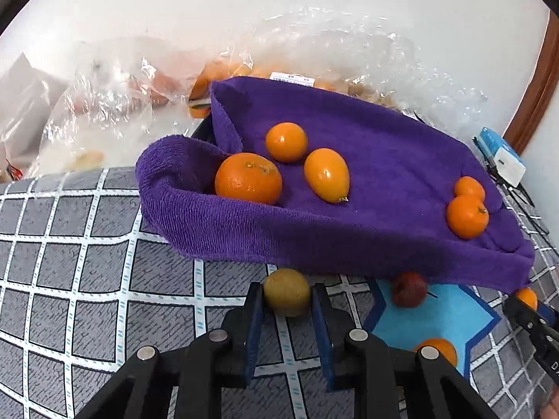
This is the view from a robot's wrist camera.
Shifting my gaze from the greenish fruit at column 286, row 296 to the blue star in this shot, do my eyes move left or right?
Answer: right
If the image were flipped left-to-right, on which side of the greenish fruit at column 286, row 296 would the red fruit at column 408, row 289 be, left or right?
Answer: left
In which direction, rightward or leftward from the camera, would a sideways sweep of the blue star bring it into contact with the oval yellow fruit at column 326, row 174?
Answer: leftward
Would the centre of the photo get closer to the purple towel at column 367, row 208 if the purple towel at column 367, row 208 were nudged slightly leftward?
Answer: yes
Rotate this image 180 degrees: would the oval yellow fruit at column 326, row 174 then appear higher than the greenish fruit at column 286, row 296?
Answer: no
